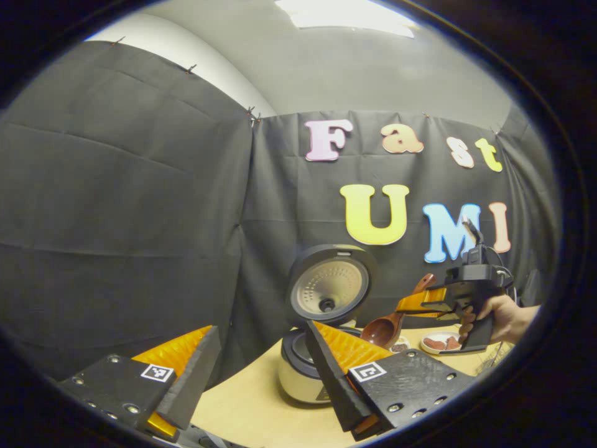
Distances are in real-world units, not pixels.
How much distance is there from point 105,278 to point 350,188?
1166 mm

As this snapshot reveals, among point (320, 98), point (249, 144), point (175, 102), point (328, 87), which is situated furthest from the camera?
point (320, 98)

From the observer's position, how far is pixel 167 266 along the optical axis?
642 millimetres

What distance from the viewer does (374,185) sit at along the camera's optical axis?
99.3 centimetres

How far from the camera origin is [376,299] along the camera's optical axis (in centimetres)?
85.6

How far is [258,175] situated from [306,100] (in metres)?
2.510

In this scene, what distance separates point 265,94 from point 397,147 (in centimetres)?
277.0

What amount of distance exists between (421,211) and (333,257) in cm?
70.9

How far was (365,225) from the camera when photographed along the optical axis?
37.05 inches

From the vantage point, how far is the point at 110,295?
39.1cm

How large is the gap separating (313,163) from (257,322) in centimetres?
108.4

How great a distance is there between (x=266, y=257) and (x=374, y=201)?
65.2 centimetres

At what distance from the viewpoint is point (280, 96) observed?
8.726 ft

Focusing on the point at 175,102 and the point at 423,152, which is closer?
the point at 175,102

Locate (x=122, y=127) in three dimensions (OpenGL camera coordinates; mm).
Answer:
(-629, 425, -435)

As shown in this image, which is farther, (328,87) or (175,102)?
(328,87)

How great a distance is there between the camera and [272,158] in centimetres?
120.5

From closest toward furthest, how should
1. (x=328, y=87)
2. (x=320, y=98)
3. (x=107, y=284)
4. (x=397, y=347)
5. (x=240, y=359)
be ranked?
(x=107, y=284) < (x=397, y=347) < (x=240, y=359) < (x=328, y=87) < (x=320, y=98)

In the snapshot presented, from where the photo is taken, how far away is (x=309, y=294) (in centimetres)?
51.6

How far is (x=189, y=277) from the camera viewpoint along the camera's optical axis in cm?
73.0

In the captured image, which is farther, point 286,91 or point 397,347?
point 286,91

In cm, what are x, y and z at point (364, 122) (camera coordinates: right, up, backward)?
(48.0, 76.1, -113.4)

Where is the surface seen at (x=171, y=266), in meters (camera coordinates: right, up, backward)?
(-0.498, -0.197, -0.659)
